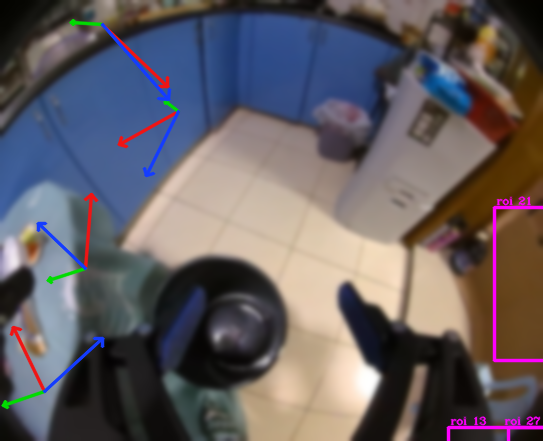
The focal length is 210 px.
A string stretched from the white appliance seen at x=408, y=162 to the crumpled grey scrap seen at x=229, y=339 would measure 28.1in.
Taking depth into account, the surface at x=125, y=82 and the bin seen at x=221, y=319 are 32.1in apart.
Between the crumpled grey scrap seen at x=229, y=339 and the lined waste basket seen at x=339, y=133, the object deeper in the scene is the lined waste basket.
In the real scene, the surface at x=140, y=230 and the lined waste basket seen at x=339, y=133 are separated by 42.1in, point to point.
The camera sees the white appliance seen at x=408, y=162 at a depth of 20.3in.
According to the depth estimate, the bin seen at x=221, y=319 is 19.5in from the camera.
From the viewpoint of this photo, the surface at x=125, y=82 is 17.1in away.
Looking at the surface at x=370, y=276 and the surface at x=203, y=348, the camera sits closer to the surface at x=203, y=348.
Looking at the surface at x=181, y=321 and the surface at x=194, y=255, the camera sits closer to the surface at x=181, y=321.
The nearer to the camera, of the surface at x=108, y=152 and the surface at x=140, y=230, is the surface at x=108, y=152.
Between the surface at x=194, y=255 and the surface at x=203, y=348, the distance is 16.9in.
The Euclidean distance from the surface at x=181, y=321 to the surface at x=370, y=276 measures 35.1in.
